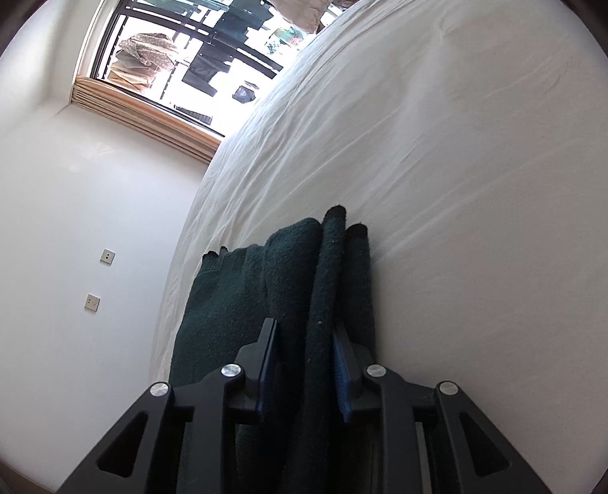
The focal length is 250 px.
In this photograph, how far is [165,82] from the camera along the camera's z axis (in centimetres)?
218.2

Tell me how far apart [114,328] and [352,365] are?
162.6 cm

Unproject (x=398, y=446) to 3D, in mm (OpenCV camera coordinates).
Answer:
(24, 49, 42)

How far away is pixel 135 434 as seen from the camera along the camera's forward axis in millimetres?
42

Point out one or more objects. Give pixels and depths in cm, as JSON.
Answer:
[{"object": "cloth", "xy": [323, 287], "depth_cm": 11.9}]

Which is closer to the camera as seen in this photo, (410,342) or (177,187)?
(410,342)

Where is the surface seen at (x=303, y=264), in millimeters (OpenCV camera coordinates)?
(0, 10, 136)

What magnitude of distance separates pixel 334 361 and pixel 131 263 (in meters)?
1.780

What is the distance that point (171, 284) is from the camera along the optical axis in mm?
706

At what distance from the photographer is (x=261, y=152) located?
0.462m

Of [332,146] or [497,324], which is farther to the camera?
[332,146]

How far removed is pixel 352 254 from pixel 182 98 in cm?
351.4

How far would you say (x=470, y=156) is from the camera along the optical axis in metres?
0.110

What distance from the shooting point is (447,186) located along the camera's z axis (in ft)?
0.387

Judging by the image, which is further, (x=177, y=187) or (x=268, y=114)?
(x=177, y=187)

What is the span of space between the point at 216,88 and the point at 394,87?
3347 mm

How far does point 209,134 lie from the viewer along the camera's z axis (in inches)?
85.24

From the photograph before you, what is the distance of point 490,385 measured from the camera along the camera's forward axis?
0.063m
